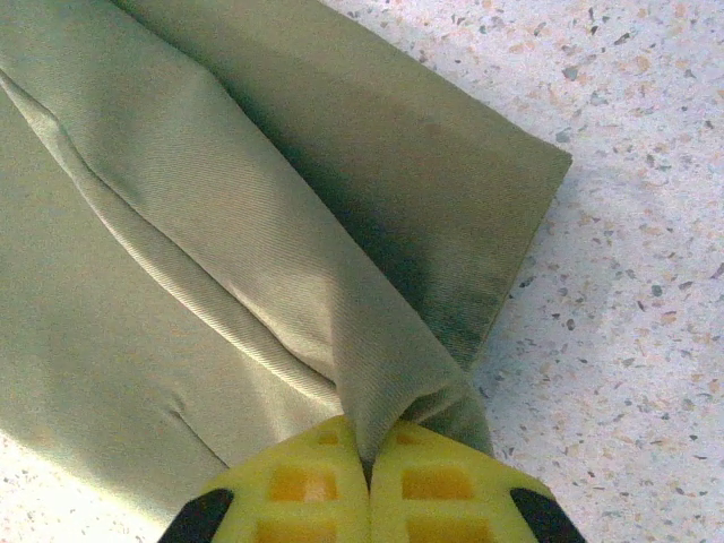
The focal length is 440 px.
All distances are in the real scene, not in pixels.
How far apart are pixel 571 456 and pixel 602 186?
3.27 inches

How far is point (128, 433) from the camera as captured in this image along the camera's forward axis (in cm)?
17.8

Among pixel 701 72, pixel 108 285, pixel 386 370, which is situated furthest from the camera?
pixel 108 285

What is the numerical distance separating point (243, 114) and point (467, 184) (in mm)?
73

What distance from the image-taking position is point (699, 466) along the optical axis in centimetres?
12.7

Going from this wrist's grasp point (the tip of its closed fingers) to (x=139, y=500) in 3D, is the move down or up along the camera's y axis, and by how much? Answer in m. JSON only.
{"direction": "down", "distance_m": 0.057}

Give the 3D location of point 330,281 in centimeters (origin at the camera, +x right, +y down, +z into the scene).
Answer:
(-0.8, 0.1, 11.1)

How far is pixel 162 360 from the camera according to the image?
0.556 feet

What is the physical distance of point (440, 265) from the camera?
0.442ft

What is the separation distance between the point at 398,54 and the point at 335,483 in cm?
11.8

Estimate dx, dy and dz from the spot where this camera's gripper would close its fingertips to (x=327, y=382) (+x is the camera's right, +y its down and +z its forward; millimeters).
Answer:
(-12, -3, 37)

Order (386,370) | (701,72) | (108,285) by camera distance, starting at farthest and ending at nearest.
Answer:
(108,285), (701,72), (386,370)

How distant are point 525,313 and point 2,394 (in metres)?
0.22

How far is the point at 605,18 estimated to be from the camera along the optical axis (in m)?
0.12

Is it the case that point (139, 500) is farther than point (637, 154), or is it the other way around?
point (139, 500)

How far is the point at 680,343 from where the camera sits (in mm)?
124

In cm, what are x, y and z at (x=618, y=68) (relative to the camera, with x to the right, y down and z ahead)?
(6.9, -5.6, 11.9)

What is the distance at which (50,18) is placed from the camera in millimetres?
146

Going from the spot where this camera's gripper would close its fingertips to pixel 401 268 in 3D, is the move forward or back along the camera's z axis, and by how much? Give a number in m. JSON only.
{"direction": "forward", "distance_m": 0.045}

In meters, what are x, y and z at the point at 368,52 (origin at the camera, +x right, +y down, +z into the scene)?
(0.001, -0.068, 0.133)

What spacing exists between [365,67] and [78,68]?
0.305 feet

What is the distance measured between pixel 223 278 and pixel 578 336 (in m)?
0.11

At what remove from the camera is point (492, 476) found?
0.07 metres

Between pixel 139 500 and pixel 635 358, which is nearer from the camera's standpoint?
pixel 635 358

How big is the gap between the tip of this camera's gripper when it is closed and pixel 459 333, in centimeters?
5.4

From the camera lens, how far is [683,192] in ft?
0.39
